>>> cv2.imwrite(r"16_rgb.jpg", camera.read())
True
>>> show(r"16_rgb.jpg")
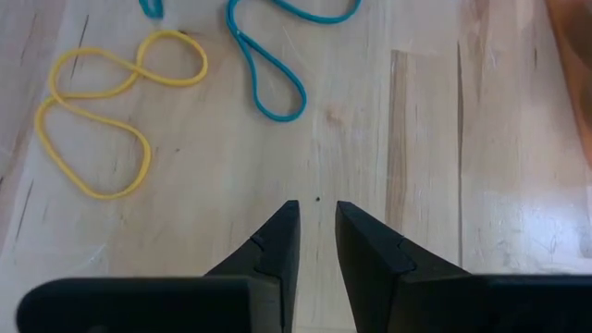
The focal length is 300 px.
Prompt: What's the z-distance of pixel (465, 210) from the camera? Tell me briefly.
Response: I'd estimate 17.0 cm.

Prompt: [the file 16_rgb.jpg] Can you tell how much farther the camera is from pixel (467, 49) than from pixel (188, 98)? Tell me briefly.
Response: Around 3.2 cm, I think.

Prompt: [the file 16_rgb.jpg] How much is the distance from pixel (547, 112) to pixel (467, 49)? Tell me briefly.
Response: Looks like 6.5 cm.

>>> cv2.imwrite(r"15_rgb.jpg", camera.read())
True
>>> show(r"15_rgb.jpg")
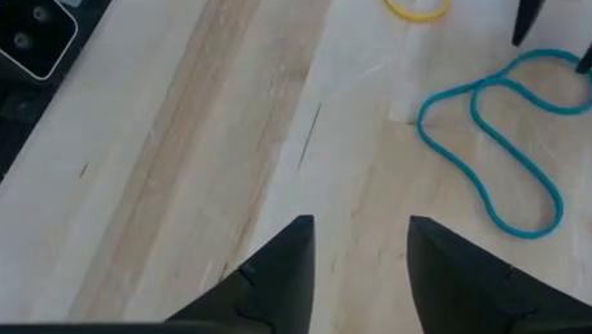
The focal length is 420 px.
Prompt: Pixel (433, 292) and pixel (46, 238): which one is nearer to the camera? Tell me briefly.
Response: pixel (433, 292)

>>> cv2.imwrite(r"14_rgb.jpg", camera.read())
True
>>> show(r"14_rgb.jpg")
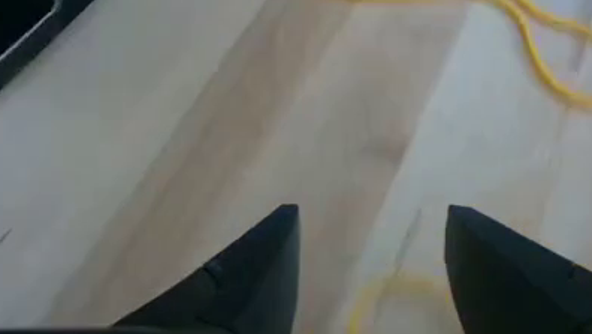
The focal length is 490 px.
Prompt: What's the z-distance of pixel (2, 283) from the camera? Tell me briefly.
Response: The depth is 14.7 cm.

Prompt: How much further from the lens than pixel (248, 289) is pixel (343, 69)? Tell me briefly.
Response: Something like 11.0 cm.

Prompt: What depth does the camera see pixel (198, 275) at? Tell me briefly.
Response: I'd say 7.2 cm.

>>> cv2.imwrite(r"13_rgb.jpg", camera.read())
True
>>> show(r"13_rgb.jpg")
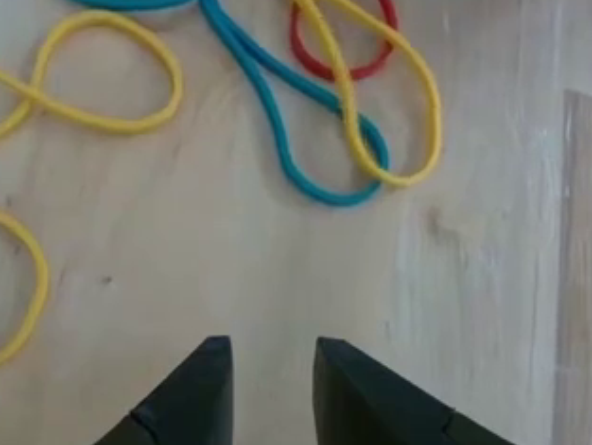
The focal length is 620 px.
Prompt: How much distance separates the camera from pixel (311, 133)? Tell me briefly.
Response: Close to 15.7 cm.

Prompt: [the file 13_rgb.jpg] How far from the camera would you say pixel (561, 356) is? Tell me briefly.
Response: 15.9 cm from the camera.

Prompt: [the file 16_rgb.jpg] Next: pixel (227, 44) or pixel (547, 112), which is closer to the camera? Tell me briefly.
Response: The closer one is pixel (227, 44).

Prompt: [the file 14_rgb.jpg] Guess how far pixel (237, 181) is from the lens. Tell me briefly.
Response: 15.8 cm from the camera.

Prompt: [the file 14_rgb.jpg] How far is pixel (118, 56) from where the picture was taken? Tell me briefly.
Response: It's 18.7 cm away.

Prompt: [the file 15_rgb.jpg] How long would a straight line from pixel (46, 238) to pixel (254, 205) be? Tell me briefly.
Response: Close to 10.3 cm.

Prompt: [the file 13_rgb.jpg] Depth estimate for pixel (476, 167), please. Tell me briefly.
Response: Around 16.7 cm.

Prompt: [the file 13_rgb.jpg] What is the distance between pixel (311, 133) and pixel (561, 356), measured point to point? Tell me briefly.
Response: I get 8.3 cm.

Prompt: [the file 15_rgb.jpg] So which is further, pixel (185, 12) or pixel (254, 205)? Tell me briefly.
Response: That's pixel (185, 12).

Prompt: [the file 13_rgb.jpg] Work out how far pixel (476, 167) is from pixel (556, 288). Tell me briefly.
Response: Somewhere around 3.7 cm.

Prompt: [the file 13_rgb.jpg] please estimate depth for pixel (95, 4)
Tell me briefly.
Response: About 15.0 cm from the camera.

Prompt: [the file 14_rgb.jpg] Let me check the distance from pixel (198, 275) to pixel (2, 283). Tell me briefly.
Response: I'd say 10.4 cm.

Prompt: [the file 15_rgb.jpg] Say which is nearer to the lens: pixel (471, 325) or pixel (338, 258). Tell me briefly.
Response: It looks like pixel (471, 325) is nearer.

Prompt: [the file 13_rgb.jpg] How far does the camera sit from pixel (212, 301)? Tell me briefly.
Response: Depth: 13.9 cm.

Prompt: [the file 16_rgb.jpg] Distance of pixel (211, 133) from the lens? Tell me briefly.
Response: About 15.4 cm from the camera.

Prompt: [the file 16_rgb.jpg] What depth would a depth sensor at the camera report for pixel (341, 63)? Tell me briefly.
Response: Close to 17.2 cm.

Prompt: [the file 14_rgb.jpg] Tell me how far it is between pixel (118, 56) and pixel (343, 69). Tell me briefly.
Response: Around 8.4 cm, point to point.

